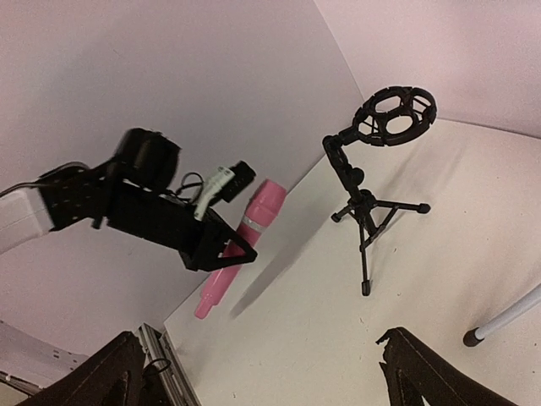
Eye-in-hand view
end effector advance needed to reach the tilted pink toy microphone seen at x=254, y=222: 0.297 m
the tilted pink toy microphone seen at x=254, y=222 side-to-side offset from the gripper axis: 0.011 m left
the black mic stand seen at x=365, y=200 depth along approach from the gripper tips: 0.279 m
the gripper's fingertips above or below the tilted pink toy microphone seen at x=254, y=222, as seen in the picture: below
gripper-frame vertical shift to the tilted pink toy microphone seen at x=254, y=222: 0.118 m down
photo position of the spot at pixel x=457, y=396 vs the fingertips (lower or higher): lower
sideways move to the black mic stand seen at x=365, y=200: 0.140 m right
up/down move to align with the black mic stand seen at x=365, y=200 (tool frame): 0.076 m down
